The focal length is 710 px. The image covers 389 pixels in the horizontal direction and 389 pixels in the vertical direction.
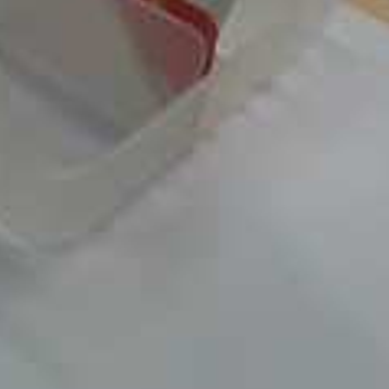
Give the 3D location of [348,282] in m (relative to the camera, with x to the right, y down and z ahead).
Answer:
(0.056, 0.033, 0.279)

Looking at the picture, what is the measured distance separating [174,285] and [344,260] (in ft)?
0.226

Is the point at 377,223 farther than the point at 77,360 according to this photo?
Yes

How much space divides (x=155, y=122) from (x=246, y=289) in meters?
0.071

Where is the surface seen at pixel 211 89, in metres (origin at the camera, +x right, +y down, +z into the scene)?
(0.005, -0.039, 0.273)

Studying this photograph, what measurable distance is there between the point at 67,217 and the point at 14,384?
0.058 meters

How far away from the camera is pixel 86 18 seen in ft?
0.949

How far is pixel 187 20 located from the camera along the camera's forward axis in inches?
10.31

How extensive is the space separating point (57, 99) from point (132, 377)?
139 millimetres

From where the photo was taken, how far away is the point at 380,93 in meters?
0.363

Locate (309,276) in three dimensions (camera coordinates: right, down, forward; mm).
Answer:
(41, 31, 277)

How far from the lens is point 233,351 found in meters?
0.249

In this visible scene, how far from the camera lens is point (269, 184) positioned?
307 millimetres

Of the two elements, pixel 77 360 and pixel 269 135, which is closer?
pixel 77 360

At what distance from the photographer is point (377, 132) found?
34.2cm

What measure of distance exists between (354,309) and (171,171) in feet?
0.294

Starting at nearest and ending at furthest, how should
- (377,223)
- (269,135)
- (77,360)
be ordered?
(77,360), (377,223), (269,135)

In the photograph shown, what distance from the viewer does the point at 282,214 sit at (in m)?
0.297

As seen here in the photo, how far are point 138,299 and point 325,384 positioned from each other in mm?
69

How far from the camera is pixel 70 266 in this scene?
0.259 metres

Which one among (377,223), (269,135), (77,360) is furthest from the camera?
(269,135)

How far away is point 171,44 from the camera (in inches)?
10.62
